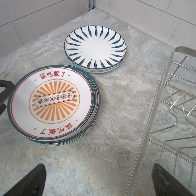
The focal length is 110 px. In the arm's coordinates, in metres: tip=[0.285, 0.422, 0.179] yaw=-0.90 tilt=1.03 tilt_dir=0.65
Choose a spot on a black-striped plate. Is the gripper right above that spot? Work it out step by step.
Black-striped plate: at (95, 47)
Where the gripper would land: (92, 177)
Gap right in the picture ≈ 0.007 m
Gap up in the picture ≈ 0.350 m
Picture right, in the arm's axes = (cos(yaw), sin(yaw)) = (cos(-0.90), sin(-0.90)) = (0.622, -0.783)
Picture up, in the arm's axes = (-sin(yaw), cos(yaw)) = (0.783, 0.622)
Move = gap right × picture right + gap up × picture up = 0.007 × (0.622, -0.783) + 0.350 × (0.783, 0.622) = (0.278, 0.212) m
Target = tip + move = (0.285, 0.422) + (0.278, 0.212) = (0.563, 0.634) m
Distance to move = √(0.278² + 0.212²) = 0.350 m
Lined up (within 0.02 m)? 0.350 ≥ 0.02, so no
